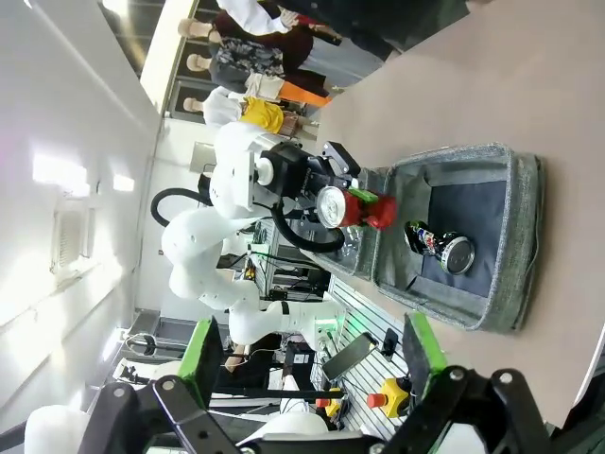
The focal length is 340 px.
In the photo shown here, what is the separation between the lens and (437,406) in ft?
0.270

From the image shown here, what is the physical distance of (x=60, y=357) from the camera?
257.5cm

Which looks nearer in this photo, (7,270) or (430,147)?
(430,147)

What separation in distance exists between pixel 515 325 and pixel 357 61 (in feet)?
7.570

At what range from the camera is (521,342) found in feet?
1.162

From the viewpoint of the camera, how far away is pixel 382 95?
828 mm

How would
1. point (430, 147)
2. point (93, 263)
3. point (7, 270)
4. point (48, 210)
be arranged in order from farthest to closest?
point (93, 263) → point (48, 210) → point (7, 270) → point (430, 147)

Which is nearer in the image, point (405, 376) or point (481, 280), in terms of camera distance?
point (481, 280)

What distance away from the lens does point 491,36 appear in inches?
17.42

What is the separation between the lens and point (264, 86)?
227.7 centimetres

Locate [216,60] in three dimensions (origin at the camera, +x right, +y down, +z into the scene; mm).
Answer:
(-600, -1200, 2102)

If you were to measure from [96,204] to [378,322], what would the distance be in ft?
11.820

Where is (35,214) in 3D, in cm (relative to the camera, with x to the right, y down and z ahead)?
(-209.0, -15.7, 209.3)

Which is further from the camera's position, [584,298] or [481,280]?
[481,280]

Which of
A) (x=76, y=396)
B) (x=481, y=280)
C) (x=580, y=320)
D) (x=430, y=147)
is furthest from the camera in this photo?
(x=76, y=396)

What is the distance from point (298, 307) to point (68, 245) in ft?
8.795

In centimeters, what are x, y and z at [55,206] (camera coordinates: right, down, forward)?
(-215.5, -24.0, 242.6)

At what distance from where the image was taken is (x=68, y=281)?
109.01 inches

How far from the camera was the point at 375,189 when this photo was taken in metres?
0.652

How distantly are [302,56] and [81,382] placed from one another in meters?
3.838

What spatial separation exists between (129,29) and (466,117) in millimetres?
5158

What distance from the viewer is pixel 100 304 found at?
12.051 feet

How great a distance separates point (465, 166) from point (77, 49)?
341.9 centimetres
